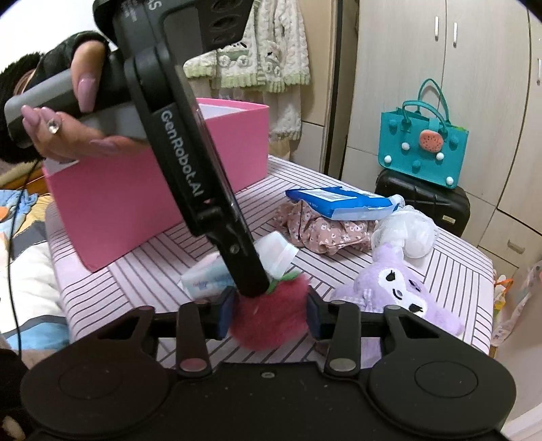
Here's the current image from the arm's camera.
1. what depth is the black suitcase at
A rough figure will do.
27 in
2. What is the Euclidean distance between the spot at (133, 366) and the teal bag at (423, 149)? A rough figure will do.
34 in
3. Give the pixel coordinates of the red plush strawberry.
(271, 319)
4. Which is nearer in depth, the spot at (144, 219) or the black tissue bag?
not in this picture
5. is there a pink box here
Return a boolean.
true
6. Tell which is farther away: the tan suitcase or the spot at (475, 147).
no tan suitcase in this image
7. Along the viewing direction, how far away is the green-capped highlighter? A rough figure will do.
not found
